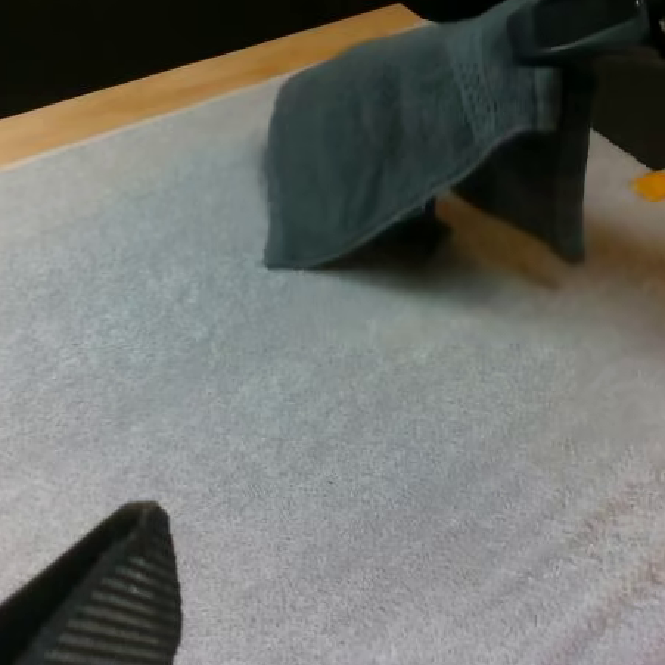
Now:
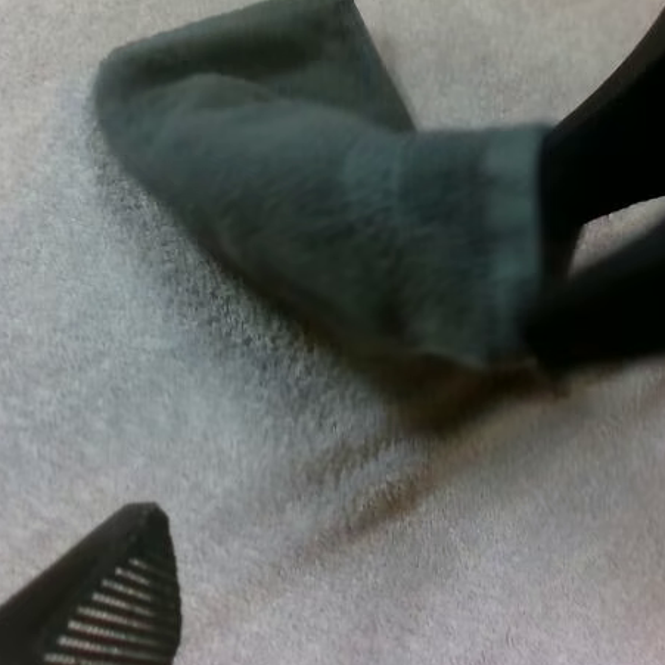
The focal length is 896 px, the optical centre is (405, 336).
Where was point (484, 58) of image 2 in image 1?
[518, 344]
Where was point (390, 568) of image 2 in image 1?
out of view
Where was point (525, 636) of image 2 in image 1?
out of view
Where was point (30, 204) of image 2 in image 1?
hidden
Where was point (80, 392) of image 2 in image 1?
out of view
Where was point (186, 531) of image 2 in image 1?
out of view
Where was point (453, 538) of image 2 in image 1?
out of view
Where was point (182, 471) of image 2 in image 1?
out of view
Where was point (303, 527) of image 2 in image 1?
out of view
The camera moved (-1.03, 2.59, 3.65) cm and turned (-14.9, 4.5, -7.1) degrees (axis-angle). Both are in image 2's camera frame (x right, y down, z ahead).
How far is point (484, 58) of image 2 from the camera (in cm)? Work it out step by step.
Same point in image 1: (518, 344)
Lens distortion: small
Without the rotation = (518, 344) rotated by (14.9, -4.5, 7.1) degrees = (462, 117)
Disparity in y = 117 - 58 = 59 px
Pixels from centre = 117 - 336 = -219 px
Depth = (focal length · move down - pixels from centre · move ahead) / disparity = (896 · 2.59 - (-219) · 3.65) / 59 = (2320.64 - (-799.35)) / 59 = 3119.99 / 59 = 52.9 cm
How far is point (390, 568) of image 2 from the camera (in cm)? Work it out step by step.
Same point in image 1: out of view, so can't triangulate
Depth ≈ 38.3 cm
